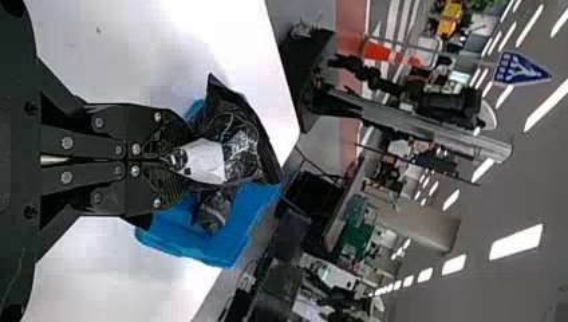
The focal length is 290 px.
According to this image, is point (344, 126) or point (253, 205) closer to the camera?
point (253, 205)

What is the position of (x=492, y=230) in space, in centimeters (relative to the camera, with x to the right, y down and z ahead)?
(329.3, 111.2, 454.7)

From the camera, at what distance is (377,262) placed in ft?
27.151

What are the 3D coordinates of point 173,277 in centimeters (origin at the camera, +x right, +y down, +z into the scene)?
(-21.5, 22.7, 55.9)

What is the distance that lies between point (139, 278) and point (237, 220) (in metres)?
0.211

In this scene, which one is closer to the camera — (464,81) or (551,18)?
(551,18)

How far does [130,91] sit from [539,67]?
12.830 feet

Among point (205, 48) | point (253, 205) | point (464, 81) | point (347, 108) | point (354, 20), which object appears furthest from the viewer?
point (464, 81)

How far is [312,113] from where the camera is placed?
2.065 m

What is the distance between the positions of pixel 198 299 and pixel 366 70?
62.49 inches

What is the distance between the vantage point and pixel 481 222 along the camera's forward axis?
5.057 m

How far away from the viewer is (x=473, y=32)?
9281mm

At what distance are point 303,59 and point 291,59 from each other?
3.15 inches

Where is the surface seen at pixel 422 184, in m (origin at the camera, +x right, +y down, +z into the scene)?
(3.879, 0.689, 8.103)

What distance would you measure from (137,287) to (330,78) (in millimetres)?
1913

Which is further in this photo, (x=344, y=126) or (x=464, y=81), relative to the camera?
(x=464, y=81)

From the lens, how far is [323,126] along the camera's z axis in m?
3.776

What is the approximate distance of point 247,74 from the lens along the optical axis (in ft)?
1.740

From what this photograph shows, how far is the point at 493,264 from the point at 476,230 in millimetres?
1207

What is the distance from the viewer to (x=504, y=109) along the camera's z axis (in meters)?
6.263

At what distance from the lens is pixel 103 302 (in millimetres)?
424

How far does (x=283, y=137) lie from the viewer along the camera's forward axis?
2.535 ft

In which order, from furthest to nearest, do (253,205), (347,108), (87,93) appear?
1. (347,108)
2. (253,205)
3. (87,93)
